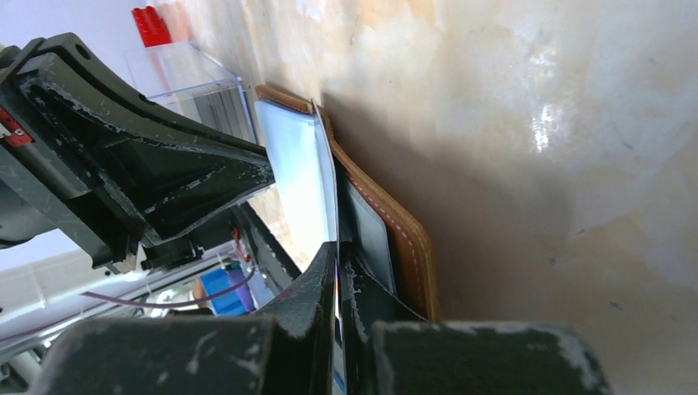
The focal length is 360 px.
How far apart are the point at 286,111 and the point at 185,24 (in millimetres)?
274

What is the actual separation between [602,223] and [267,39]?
158 mm

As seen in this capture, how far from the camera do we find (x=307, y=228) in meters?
0.20

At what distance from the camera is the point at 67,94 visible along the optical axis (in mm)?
138

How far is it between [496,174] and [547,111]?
19mm

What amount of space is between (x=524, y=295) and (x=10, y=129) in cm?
18.0

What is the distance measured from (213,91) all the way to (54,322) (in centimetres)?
78.1

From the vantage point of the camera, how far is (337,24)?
4.34 inches

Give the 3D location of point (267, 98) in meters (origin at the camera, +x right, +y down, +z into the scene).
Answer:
(-0.041, -0.051, 0.180)

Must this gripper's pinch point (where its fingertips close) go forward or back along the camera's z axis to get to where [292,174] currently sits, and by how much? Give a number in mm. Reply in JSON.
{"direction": "forward", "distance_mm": 32}

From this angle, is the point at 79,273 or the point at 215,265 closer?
the point at 79,273

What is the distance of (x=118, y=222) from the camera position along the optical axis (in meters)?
0.18

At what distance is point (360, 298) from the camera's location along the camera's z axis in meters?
0.09

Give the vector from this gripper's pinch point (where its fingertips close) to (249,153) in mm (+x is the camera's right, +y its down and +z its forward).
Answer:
(-52, -46, 50)

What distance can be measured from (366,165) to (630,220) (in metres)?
0.08

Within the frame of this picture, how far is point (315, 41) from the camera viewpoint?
12.6cm

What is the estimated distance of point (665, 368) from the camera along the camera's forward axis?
0.198 feet

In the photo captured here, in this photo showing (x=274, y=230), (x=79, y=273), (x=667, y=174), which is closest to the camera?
(x=667, y=174)

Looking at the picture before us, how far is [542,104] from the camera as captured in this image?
62 millimetres

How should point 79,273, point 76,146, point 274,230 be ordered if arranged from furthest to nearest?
point 79,273
point 274,230
point 76,146

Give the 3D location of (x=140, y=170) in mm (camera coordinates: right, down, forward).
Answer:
(-106, -15, 178)

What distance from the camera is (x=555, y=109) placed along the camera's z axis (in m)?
0.06

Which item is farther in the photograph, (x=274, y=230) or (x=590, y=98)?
(x=274, y=230)

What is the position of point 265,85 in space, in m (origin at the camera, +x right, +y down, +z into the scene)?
(-0.046, -0.064, 0.197)

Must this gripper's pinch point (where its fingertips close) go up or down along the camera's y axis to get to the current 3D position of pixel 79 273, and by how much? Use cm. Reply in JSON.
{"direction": "down", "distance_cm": 7.0}

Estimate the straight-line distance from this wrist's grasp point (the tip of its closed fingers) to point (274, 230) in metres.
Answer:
0.21

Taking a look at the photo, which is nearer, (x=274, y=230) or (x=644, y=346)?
(x=644, y=346)
